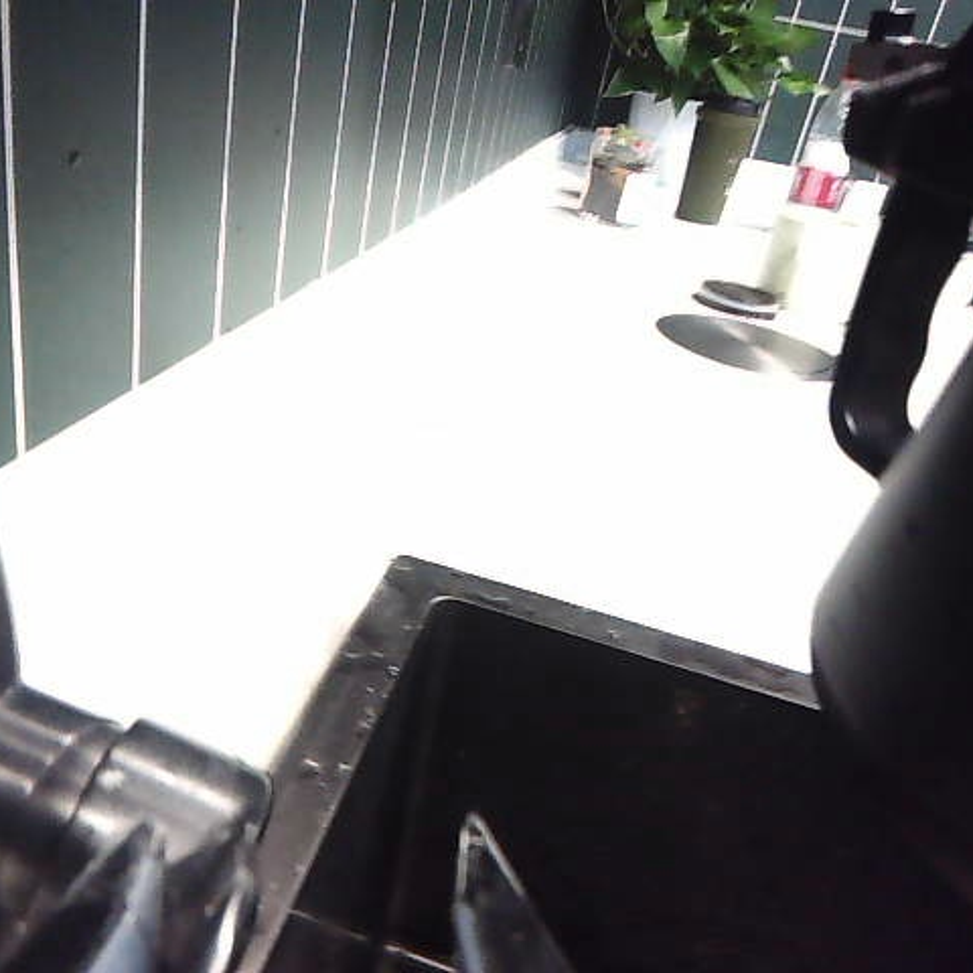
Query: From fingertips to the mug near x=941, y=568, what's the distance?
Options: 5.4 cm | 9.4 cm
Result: 9.4 cm
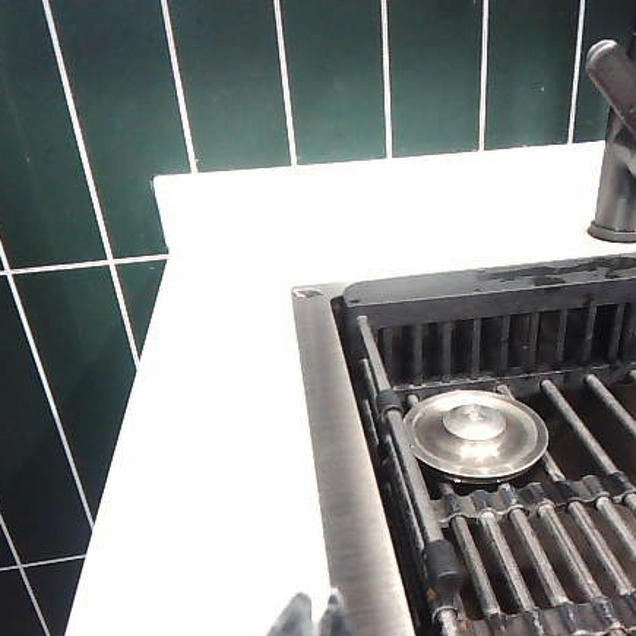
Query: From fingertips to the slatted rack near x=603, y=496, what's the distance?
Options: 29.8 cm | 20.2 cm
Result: 29.8 cm
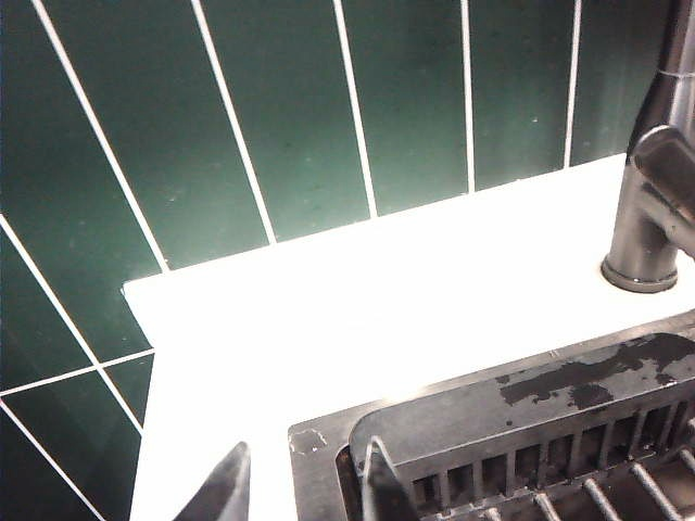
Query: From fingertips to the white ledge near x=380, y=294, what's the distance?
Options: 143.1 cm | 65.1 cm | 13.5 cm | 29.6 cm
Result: 29.6 cm
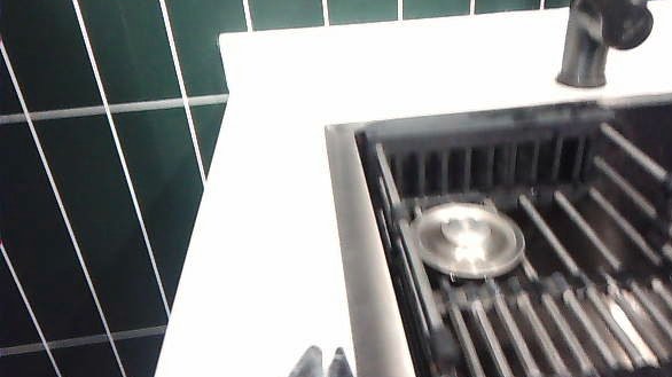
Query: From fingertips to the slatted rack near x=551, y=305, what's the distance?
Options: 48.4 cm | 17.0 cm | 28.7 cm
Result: 28.7 cm
